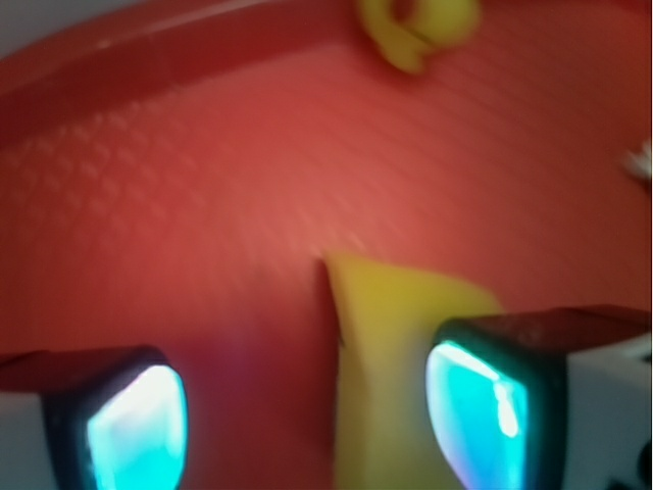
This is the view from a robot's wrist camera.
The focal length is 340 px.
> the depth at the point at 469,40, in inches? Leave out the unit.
4.0
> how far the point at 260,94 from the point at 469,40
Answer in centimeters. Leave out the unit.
6.9
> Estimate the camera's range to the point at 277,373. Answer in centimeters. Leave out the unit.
8.9
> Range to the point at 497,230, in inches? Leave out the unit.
3.8
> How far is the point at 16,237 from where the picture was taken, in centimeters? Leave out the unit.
8.9
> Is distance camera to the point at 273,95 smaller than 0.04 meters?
no
